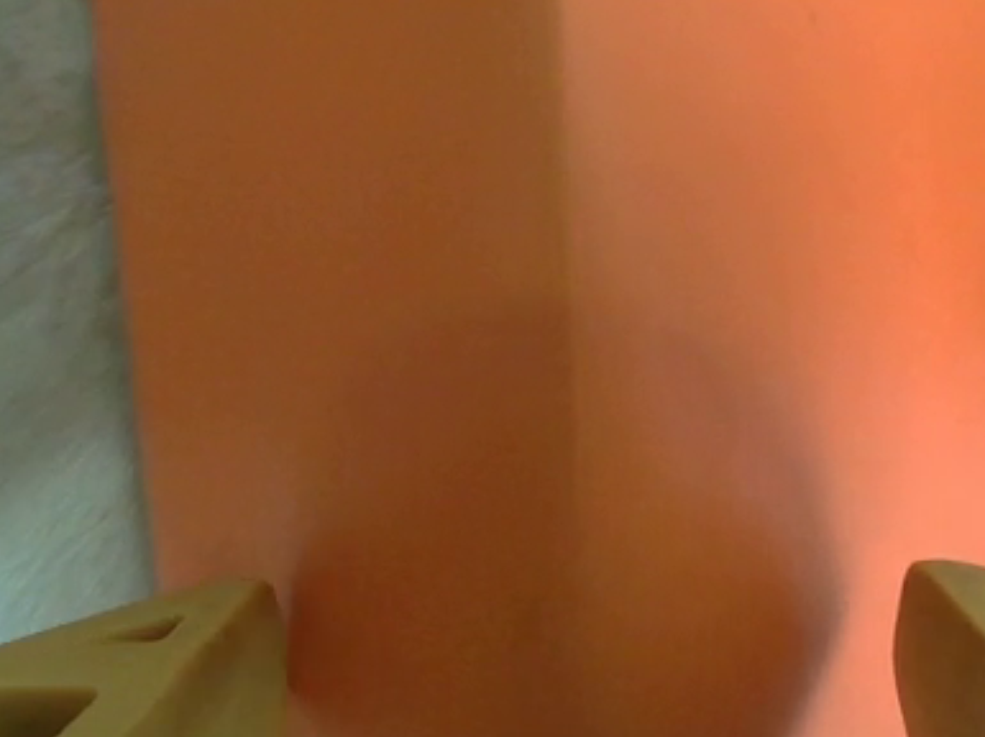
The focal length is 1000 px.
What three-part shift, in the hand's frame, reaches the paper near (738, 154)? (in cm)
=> right 1.5 cm, up 3.8 cm and forward 2.0 cm
